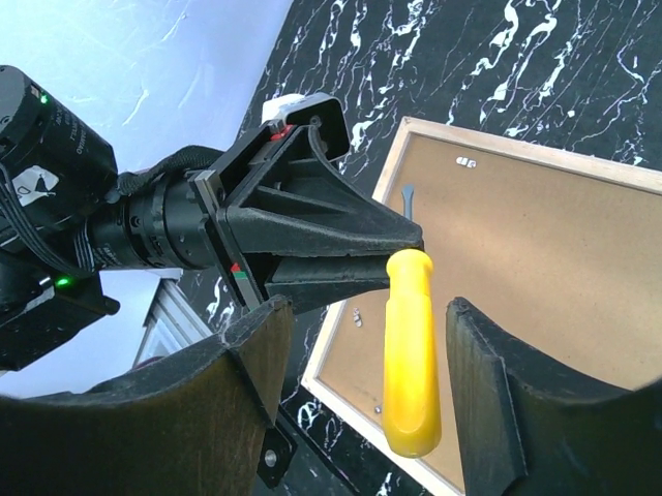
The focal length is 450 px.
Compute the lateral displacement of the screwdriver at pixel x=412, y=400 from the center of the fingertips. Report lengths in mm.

right: 14

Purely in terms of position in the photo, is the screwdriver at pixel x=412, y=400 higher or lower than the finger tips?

lower

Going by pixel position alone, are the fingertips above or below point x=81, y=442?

above

